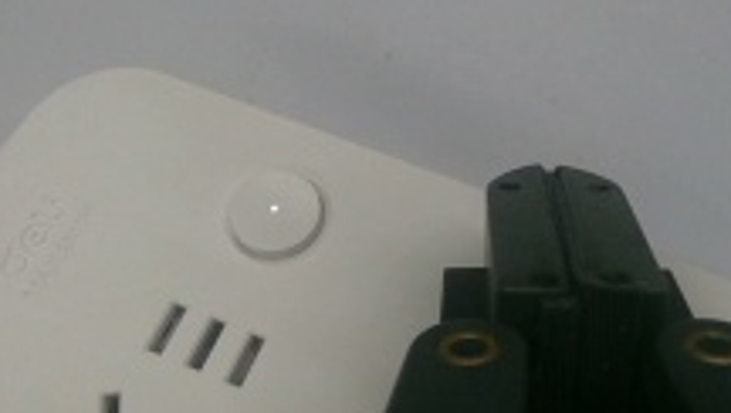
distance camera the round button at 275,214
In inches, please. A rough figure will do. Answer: 5
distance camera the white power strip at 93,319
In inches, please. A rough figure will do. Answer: 4
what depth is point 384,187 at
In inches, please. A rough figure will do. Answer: 5
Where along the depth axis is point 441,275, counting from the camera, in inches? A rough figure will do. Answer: 4
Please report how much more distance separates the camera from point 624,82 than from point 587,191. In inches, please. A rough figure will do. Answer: 3
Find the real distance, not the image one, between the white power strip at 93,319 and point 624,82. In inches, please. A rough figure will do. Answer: 5
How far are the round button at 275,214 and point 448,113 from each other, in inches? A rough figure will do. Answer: 2
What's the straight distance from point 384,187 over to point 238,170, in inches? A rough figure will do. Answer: 1
